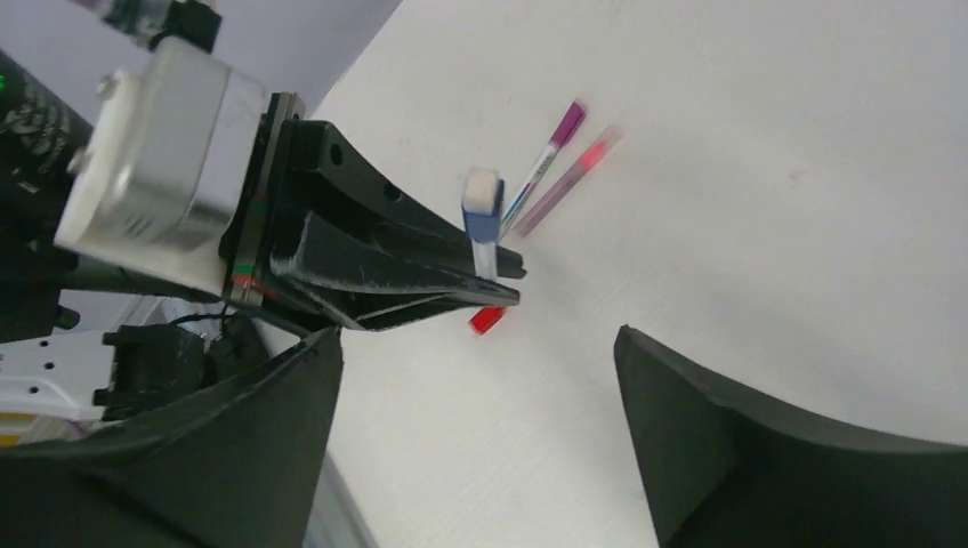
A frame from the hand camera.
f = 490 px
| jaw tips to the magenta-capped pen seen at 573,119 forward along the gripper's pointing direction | 28.2 cm |
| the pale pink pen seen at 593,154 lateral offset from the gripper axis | right 8.7 cm |
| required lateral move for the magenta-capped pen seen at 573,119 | right |
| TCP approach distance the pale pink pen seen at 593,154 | 24.5 cm |
